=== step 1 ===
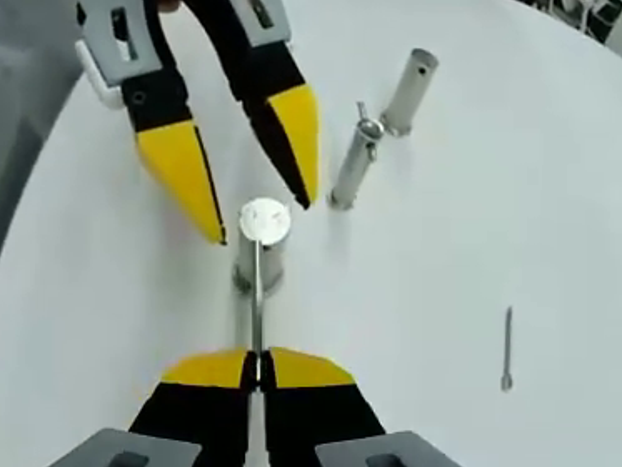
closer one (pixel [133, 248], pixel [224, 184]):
Pixel [133, 248].
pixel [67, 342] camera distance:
145 mm.
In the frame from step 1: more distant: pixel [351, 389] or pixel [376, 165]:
Pixel [376, 165].
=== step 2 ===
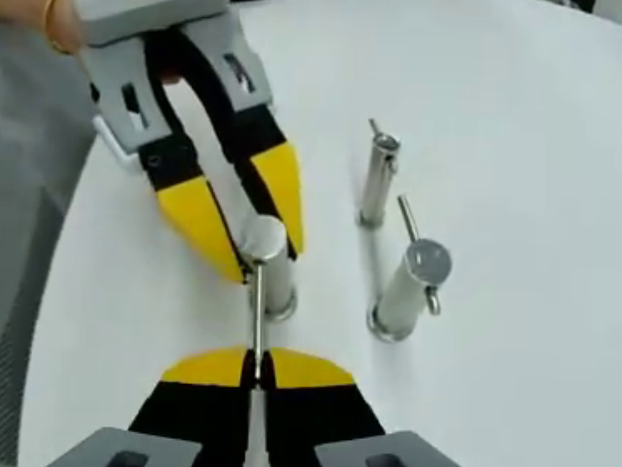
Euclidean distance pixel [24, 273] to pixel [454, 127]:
369 mm.
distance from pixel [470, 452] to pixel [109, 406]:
183 mm.
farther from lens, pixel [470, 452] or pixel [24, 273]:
Pixel [24, 273].
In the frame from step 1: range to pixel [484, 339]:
188 mm.
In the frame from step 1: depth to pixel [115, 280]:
166 mm.
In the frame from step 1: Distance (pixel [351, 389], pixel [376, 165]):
170 mm.
